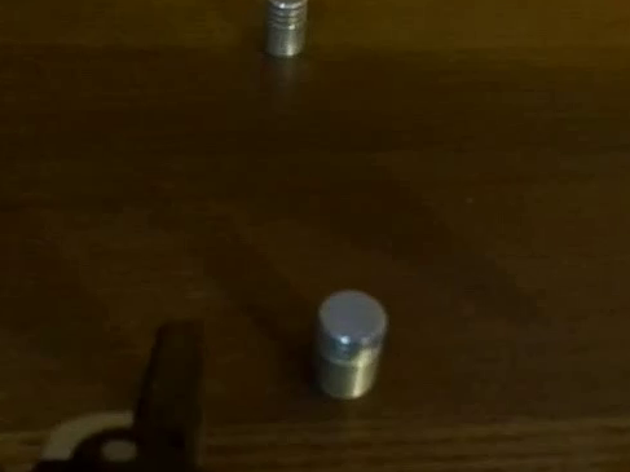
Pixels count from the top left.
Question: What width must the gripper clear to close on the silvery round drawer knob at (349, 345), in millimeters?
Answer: roughly 12 millimeters

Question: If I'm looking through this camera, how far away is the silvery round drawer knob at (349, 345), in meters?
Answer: roughly 0.162 meters

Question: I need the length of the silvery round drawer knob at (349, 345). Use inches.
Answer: roughly 0.8 inches

